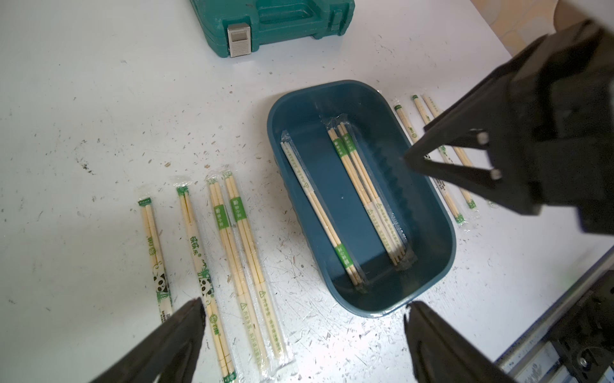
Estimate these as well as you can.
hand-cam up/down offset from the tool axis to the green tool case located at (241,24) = Up by 146 millimeters
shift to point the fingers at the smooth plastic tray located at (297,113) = Left by 12 millimeters / up by 45 millimeters
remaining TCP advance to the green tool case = 295 millimeters
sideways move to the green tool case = Left by 88 millimeters
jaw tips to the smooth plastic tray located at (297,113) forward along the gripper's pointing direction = 233 millimeters
